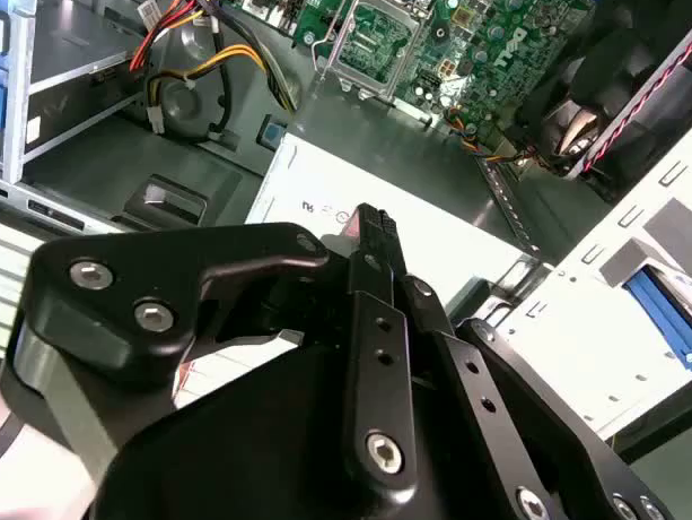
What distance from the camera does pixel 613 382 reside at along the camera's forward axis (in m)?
0.492

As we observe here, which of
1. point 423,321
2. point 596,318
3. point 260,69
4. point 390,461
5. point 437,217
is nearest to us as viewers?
point 390,461

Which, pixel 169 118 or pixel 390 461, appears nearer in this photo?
pixel 390 461

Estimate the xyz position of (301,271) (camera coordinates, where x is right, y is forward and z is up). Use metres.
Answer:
(-0.011, 0.110, -0.003)

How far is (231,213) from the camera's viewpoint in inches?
12.03

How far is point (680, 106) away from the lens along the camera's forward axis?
0.577ft

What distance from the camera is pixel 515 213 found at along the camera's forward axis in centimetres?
26.2

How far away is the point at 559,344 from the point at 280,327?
43.3cm

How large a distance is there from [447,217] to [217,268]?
0.145 m

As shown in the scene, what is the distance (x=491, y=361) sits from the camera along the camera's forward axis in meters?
0.111

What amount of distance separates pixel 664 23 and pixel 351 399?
0.734 ft

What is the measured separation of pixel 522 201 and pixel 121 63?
0.864ft

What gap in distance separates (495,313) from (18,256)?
0.252 meters

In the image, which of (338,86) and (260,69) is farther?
(260,69)

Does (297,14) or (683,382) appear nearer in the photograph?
(297,14)

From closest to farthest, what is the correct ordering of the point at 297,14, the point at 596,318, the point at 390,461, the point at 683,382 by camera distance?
1. the point at 390,461
2. the point at 297,14
3. the point at 596,318
4. the point at 683,382

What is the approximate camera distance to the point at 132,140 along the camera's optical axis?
0.320m

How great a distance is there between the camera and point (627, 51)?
7.85 inches

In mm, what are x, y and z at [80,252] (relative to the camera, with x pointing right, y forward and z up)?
(-46, 75, 1)

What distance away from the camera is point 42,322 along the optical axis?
68 millimetres

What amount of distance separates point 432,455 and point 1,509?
423 millimetres

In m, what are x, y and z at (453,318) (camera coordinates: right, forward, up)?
(0.058, 0.243, -0.032)

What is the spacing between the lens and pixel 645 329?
449mm
